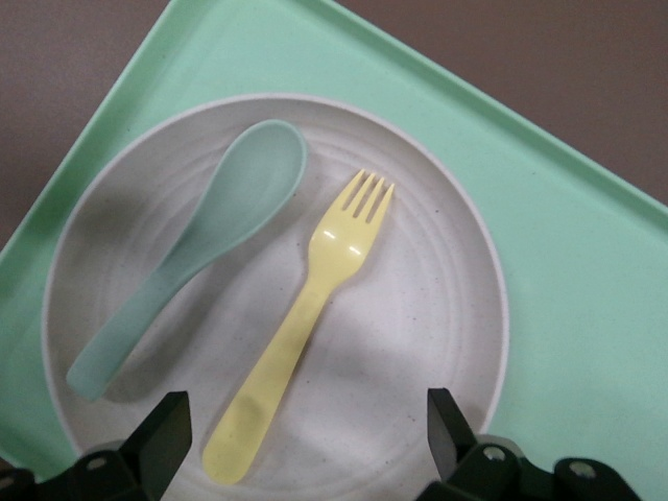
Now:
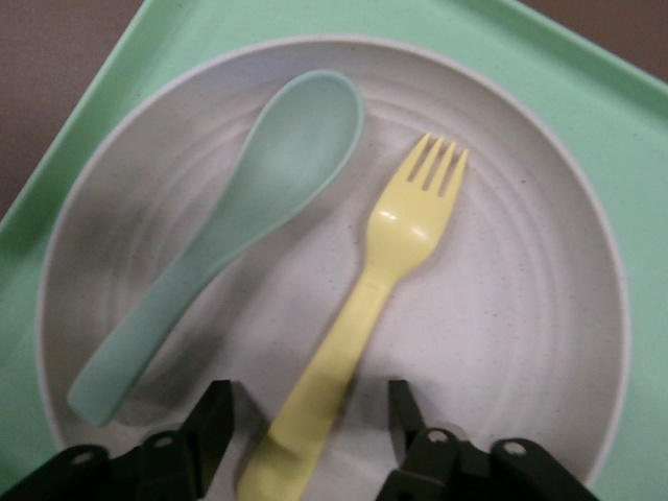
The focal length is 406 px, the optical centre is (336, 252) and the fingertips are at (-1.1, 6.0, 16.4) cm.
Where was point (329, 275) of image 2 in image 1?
[280, 283]
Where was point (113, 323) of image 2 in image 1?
[104, 318]
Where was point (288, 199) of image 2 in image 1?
[247, 222]
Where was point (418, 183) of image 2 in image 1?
[350, 211]
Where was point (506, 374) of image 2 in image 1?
[422, 367]
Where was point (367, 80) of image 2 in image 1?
[312, 127]
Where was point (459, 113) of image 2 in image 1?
[386, 155]
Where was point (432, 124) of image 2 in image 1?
[366, 162]
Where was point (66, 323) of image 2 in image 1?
[66, 318]
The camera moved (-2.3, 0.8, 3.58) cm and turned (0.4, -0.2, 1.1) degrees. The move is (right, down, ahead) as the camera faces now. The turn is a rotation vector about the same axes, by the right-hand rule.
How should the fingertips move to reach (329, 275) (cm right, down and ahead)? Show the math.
Same point in image 1: (280, 283)
Lens distortion: small
Corrected for the turn = (280, 283) rotated by (-0.4, 0.2, -1.1) degrees = (282, 287)
Parallax in x = 282 - 329 = -47 px
Pixels from centre = 282 - 336 = -54 px
Depth = (focal length * move right - pixels from centre * move ahead) / parallax = (406 * (-2.3) - (-54) * 3.58) / (-47) = (-933.8 - (-193.32)) / (-47) = -740.48 / (-47) = 15.8 cm
Right of the camera = (x - centre x) * depth / focal length = (329 - 336) * 15.8 / 406 = -0.3 cm
Down from the camera = (y - centre y) * depth / focal length = (275 - 252) * 15.8 / 406 = 0.9 cm
From the fingertips = (right, down, depth) - fingertips = (-0.3, 0.9, 15.8) - (-1.1, 6.0, 16.4) = (0.8, -5.1, -0.6) cm
Is that point where the fingertips would close? no
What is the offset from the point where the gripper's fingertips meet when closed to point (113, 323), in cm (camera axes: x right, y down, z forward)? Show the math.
Same point in image 1: (104, 318)
Lens distortion: small
Corrected for the turn = (104, 318) rotated by (-0.4, 0.2, -1.1) degrees = (107, 325)
Parallax in x = 107 - 113 = -6 px, too small to triangulate
Depth by eye ~ 15.3 cm
Right of the camera = (x - centre x) * depth / focal length = (113 - 336) * 15.3 / 406 = -8.4 cm
Down from the camera = (y - centre y) * depth / focal length = (323 - 252) * 15.3 / 406 = 2.7 cm
From the fingertips = (right, down, depth) - fingertips = (-8.4, 2.7, 15.3) - (-1.1, 6.0, 16.4) = (-7.3, -3.3, -1.1) cm
Is that point where the fingertips would close? no
